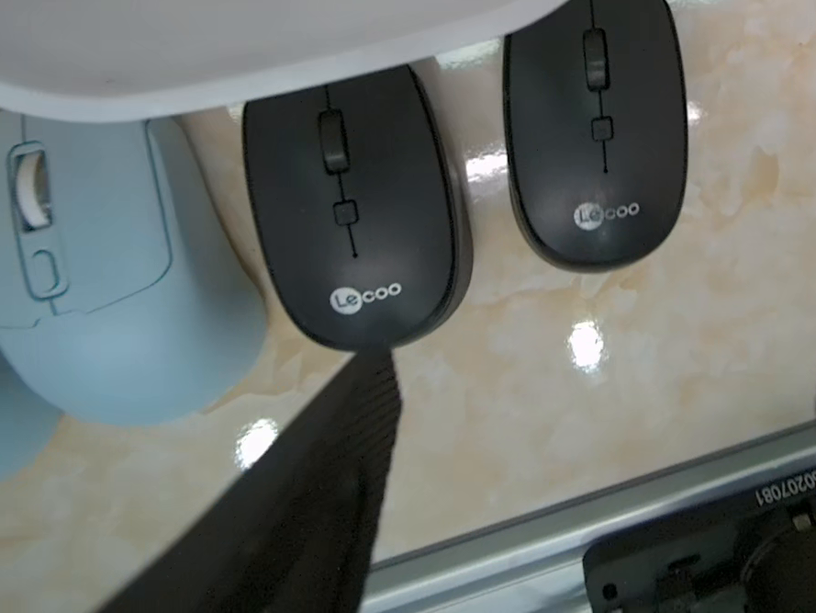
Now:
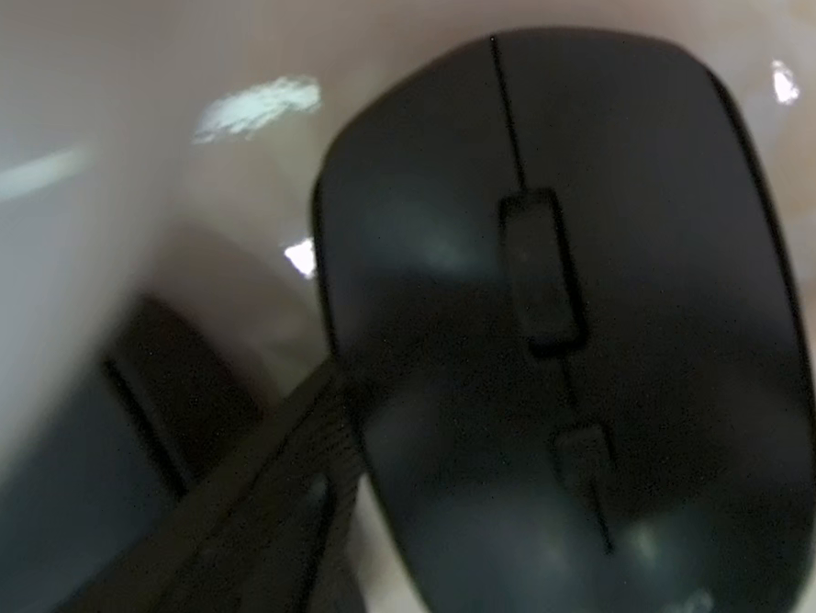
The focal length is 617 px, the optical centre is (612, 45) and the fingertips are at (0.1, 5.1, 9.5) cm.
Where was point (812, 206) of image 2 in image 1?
[701, 72]
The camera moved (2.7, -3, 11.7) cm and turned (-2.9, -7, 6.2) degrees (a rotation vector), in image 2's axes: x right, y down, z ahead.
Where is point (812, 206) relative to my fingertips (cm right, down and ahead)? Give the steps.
In image 1: (701, 72)
Lens distortion: small
Corrected for the turn = (701, 72) rotated by (2.9, 7, -6.2) degrees = (780, 27)
Parallax in y = 27 - 206 = -179 px
Pixels from centre = 27 - 45 = -18 px
Depth = (focal length × move down - pixels from centre × move ahead) / parallax = (617 × (-3) - (-18) × 11.7) / (-179) = (-1851 - (-210.6)) / (-179) = -1640.4 / (-179) = 9.2 cm
Right of the camera ≈ 3.0 cm
Down from the camera ≈ 2.2 cm
Offset = (right, down, depth) - fingertips = (3.0, 2.2, 9.2) - (0.1, 5.1, 9.5) = (2.9, -2.9, -0.3) cm
If I closed now, would that point be between the fingertips? no
